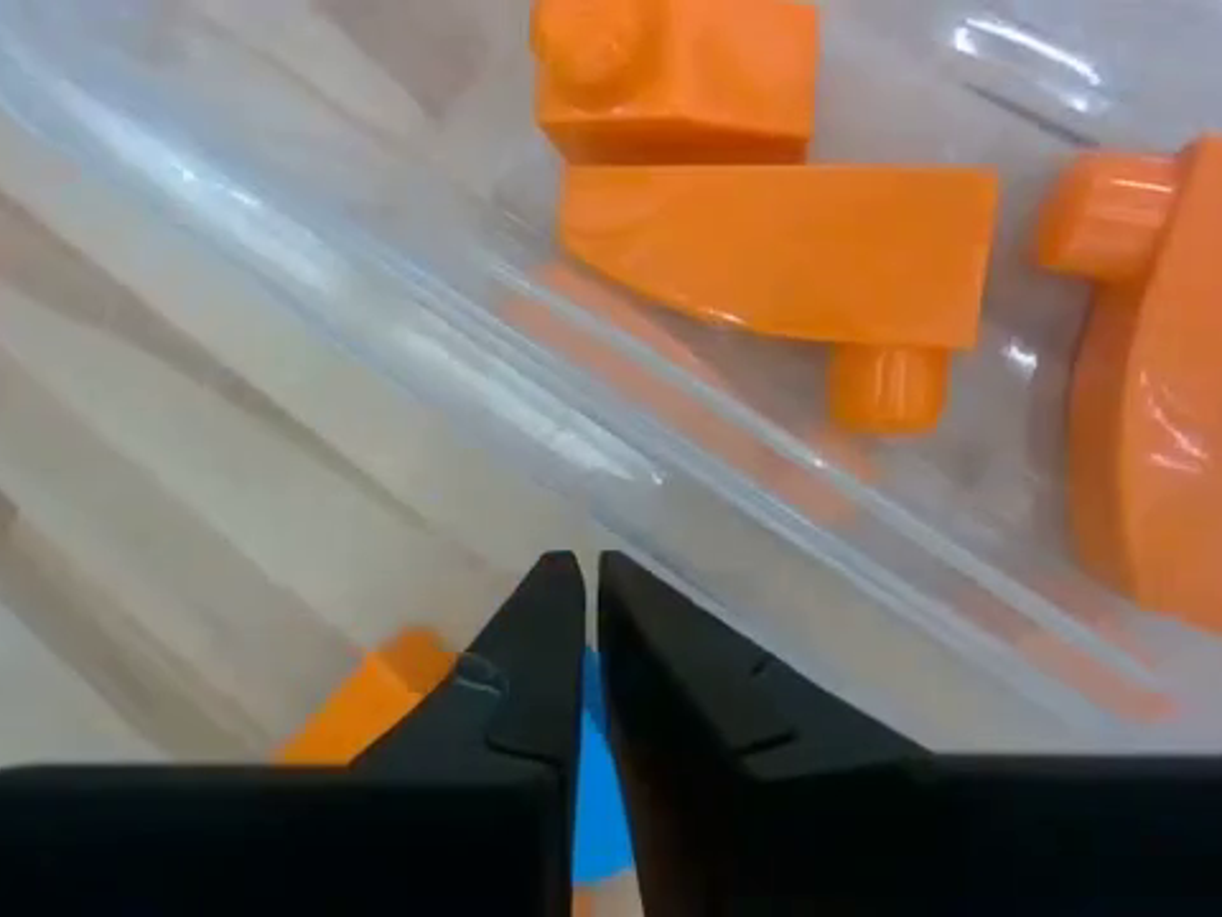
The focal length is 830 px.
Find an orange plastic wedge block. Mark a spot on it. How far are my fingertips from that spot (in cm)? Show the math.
Where the fingertips would meet: pixel (607, 594), depth ≈ 10.9 cm
Orange plastic wedge block: pixel (1200, 230), depth ≈ 16.2 cm
Ahead = object depth - fingertip depth = 16.2 - 10.9 = 5.3 cm
Right of the fingertips ≈ 12.3 cm
Down from the fingertips ≈ -6.3 cm
Straight-line distance = sqrt(ahead^2 + right^2 + down^2) = sqrt(5.3^2 + 12.3^2 + (-6.3)^2) = 14.8 cm
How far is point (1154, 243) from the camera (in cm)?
16.8
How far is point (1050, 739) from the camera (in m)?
0.204
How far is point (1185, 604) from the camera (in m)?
0.168
